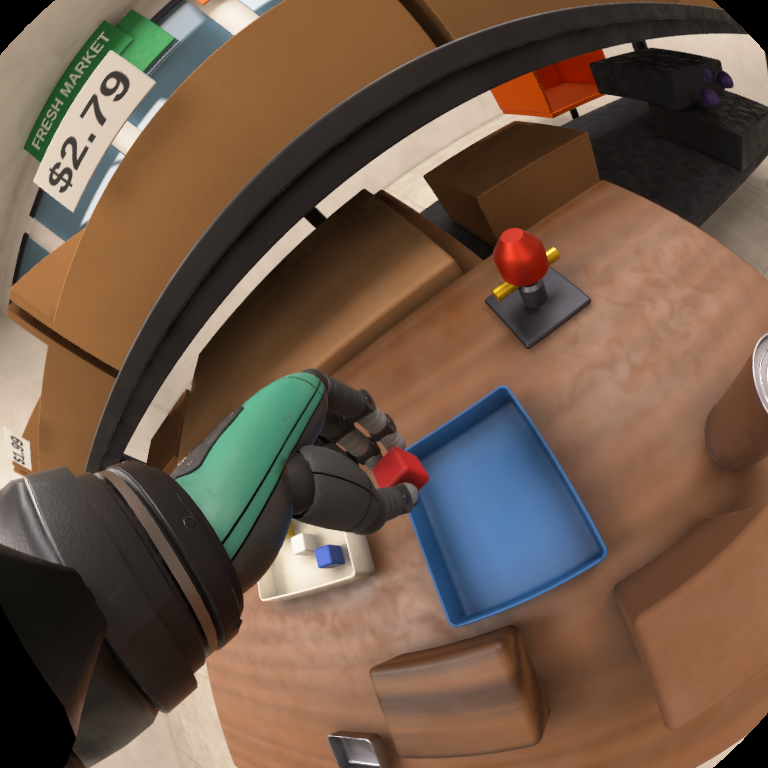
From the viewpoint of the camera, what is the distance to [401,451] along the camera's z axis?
194 millimetres

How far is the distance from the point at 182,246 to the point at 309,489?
551 mm

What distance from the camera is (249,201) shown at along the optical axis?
291 mm

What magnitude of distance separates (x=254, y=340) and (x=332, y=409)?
2.065 ft

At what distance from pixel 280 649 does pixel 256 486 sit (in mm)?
431

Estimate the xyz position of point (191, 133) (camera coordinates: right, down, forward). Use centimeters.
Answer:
(-30.2, -39.3, 29.3)

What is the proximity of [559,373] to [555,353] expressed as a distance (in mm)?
25

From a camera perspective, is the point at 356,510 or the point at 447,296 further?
the point at 447,296

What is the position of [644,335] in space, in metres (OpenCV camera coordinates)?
(0.266, -0.050, 0.229)

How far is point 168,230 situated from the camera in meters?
0.394

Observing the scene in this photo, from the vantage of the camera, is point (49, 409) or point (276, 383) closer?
point (276, 383)

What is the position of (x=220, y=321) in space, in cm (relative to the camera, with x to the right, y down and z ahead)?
(-209.8, -80.2, 347.3)

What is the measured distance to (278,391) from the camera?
0.374 feet

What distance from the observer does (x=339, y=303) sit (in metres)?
0.528

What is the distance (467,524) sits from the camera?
263mm

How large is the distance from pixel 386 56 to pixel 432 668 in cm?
75.2

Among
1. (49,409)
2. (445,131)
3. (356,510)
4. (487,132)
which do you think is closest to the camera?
(356,510)

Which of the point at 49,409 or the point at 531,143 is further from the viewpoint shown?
the point at 531,143

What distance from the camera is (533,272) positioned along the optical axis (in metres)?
0.259

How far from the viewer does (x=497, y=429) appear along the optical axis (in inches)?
11.41

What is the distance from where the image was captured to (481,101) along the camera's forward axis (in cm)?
224.9

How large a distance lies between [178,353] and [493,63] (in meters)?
0.660

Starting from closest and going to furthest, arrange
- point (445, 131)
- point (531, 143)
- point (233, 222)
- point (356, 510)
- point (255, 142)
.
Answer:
1. point (356, 510)
2. point (233, 222)
3. point (255, 142)
4. point (531, 143)
5. point (445, 131)
